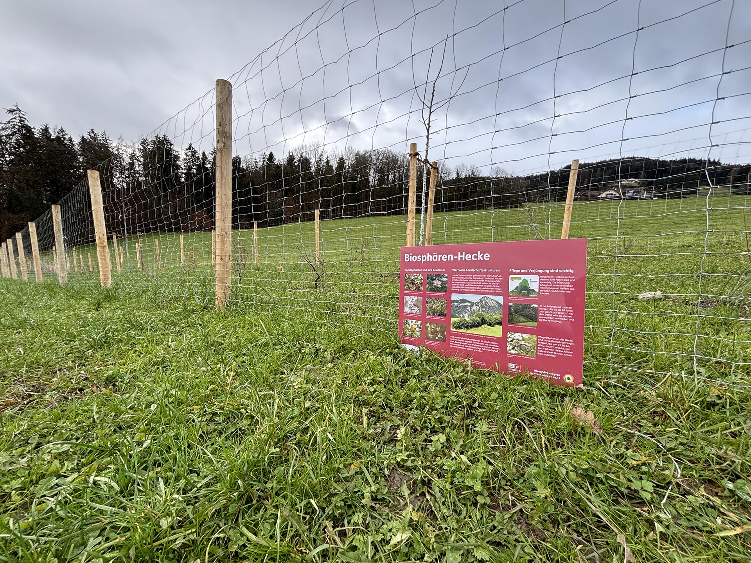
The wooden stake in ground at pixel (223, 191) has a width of 0.09 m.
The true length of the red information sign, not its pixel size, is 0.75 m.
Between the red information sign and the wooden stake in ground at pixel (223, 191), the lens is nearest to the red information sign.
